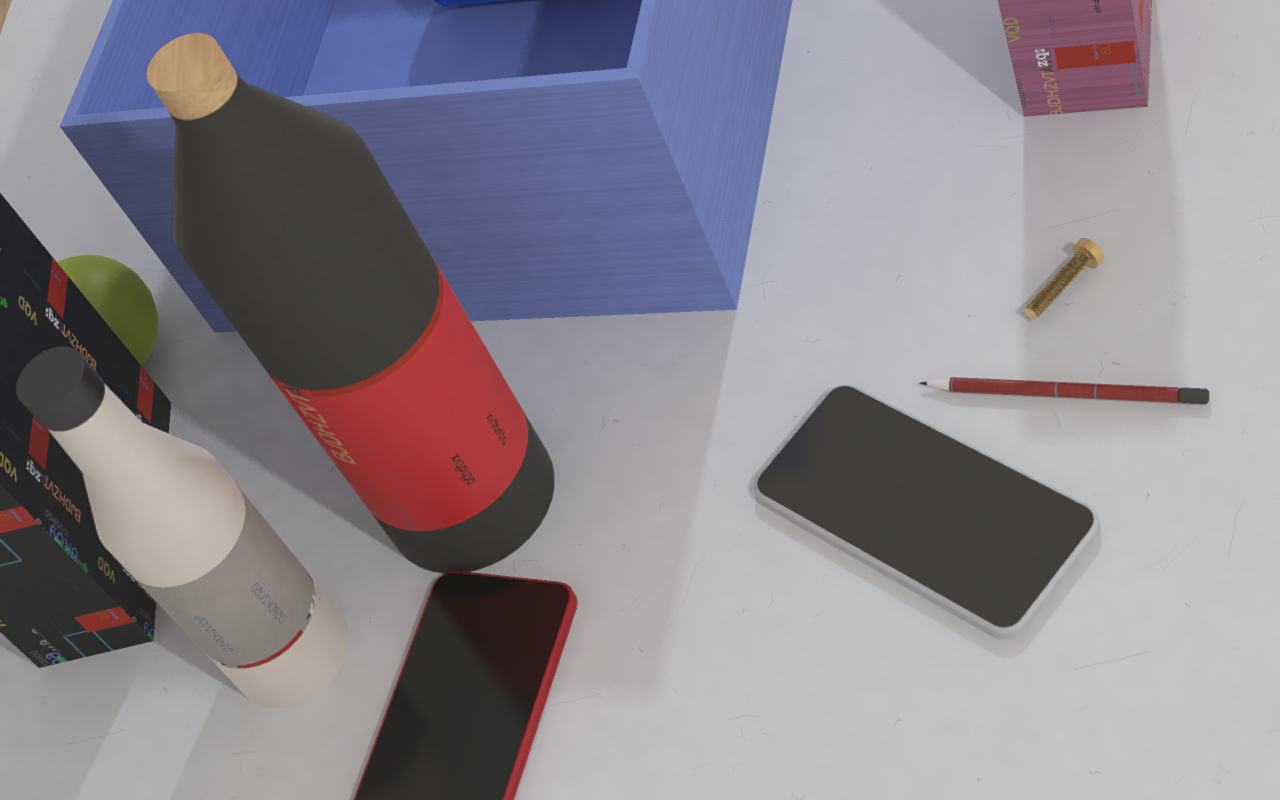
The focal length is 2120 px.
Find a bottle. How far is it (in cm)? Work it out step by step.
Location: (191, 538)
Edge pixels: (128, 570), (229, 476)
Span in the image = √((229 − 128)² + (570 − 476)²) = 138 px
Real span ≈ 5.8 cm
Distance = focal length × real span ÷ span in the image = 2120 × 5.8 ÷ 138 = 89.1 cm
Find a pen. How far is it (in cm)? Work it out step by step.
Location: (1073, 390)
Edge pixels: (920, 383), (1209, 396)
Span in the image = √((1209 − 920)² + (396 − 383)²) = 289 px
Real span ≈ 13.3 cm
Distance = focal length × real span ÷ span in the image = 2120 × 13.3 ÷ 289 = 97.6 cm
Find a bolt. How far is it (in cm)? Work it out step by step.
Location: (1066, 275)
Edge pixels: (1026, 314), (1096, 244)
Span in the image = √((1096 − 1026)² + (314 − 244)²) = 99 px
Real span ≈ 4.8 cm
Distance = focal length × real span ÷ span in the image = 2120 × 4.8 ÷ 99 = 102.8 cm
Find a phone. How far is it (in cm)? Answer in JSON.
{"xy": [928, 510], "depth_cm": 95.4}
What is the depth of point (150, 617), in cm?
105.6
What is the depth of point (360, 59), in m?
1.26
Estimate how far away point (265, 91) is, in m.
0.84
